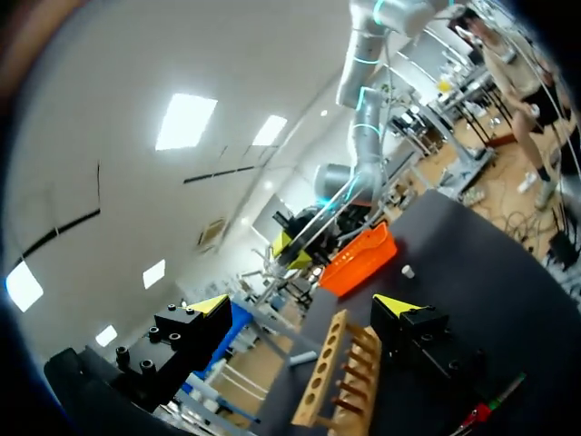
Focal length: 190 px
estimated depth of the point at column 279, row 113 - 283.8 centimeters
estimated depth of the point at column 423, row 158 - 394.8 centimeters
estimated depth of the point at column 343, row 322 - 32.3 centimeters
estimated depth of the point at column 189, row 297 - 407.3 centimeters
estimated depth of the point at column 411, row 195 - 206.6 centimeters
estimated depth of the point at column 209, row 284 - 454.9 centimeters
